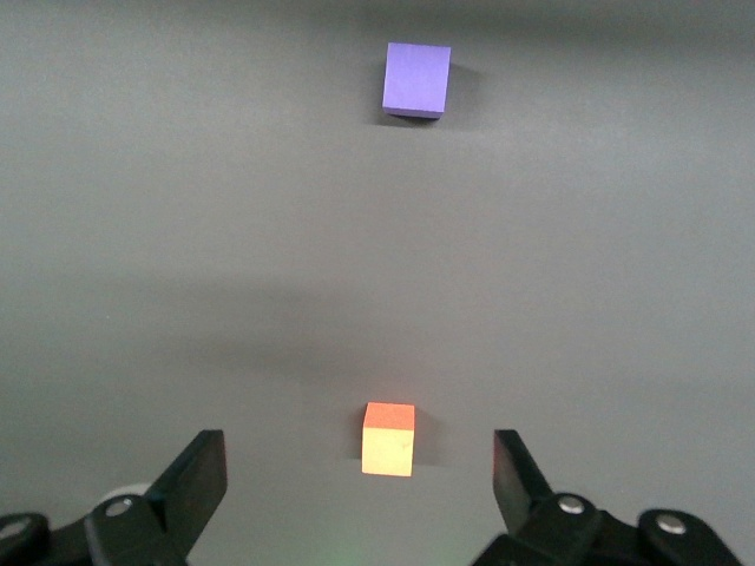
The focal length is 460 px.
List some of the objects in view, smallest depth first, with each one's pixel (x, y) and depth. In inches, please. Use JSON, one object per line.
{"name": "purple cube", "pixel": [417, 76], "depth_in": 17.5}
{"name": "orange and yellow block", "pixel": [388, 428], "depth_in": 21.2}

